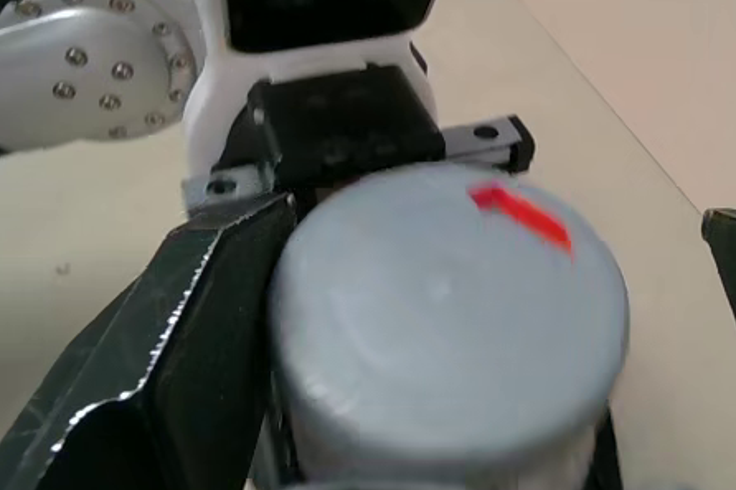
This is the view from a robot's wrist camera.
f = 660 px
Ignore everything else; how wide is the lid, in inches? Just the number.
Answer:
1.8
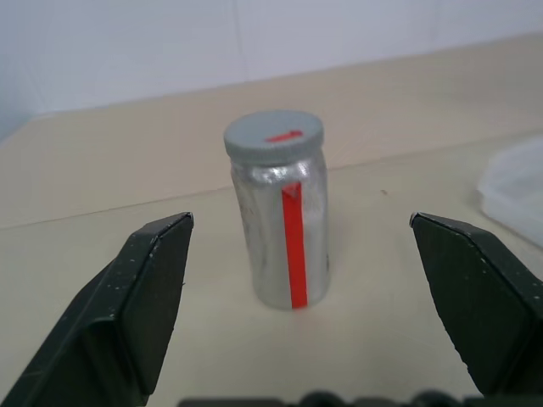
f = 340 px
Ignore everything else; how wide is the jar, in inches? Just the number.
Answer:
1.9
